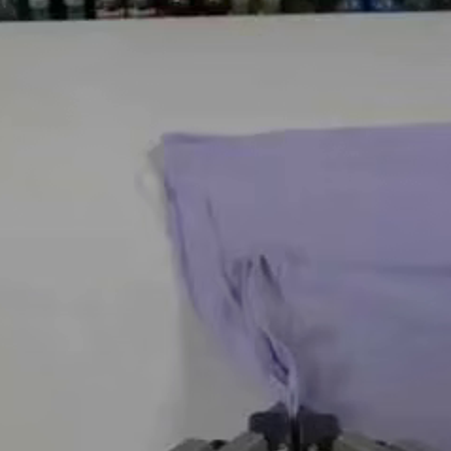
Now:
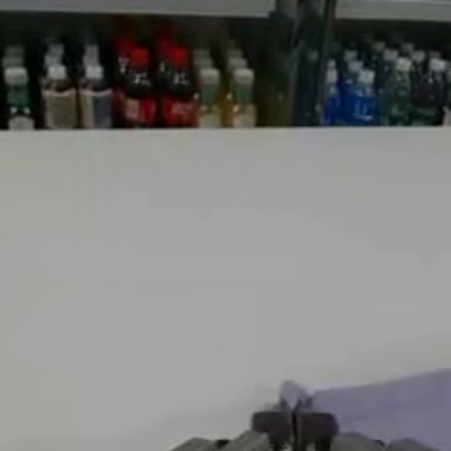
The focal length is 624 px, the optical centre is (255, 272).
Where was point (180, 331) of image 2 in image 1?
[134, 120]
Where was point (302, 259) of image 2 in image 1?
[221, 88]
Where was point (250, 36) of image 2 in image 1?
out of view
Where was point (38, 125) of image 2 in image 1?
hidden
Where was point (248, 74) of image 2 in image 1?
out of view
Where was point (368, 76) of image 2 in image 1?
out of view
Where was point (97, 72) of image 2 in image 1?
out of view
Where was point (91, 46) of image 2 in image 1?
out of view
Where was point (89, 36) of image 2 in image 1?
out of view
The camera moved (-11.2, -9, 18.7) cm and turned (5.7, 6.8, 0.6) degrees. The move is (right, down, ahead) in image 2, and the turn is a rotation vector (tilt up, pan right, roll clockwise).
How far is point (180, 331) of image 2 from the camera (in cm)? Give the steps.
In image 1: (134, 120)
Lens distortion: small
Without the rotation = (134, 120) rotated by (-5.7, -6.8, -0.6) degrees = (57, 183)
Disparity in y = 183 - 331 = -148 px
Pixels from centre = 183 - 272 = -89 px
Depth = (focal length * move down - pixels from centre * move ahead) / disparity = (624 * (-9) - (-89) * 18.7) / (-148) = (-5616 - (-1664.3)) / (-148) = -3951.7 / (-148) = 26.7 cm
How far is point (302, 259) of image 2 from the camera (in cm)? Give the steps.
In image 1: (221, 88)
Lens distortion: small
Without the rotation = (221, 88) rotated by (-5.7, -6.8, -0.6) degrees = (146, 153)
Disparity in x = 146 - 302 = -156 px
Pixels from centre = 146 - 255 = -109 px
Depth = (focal length * move right - pixels from centre * move ahead) / disparity = (624 * (-11.2) - (-109) * 18.7) / (-156) = (-6988.8 - (-2038.3)) / (-156) = -4950.5 / (-156) = 31.7 cm
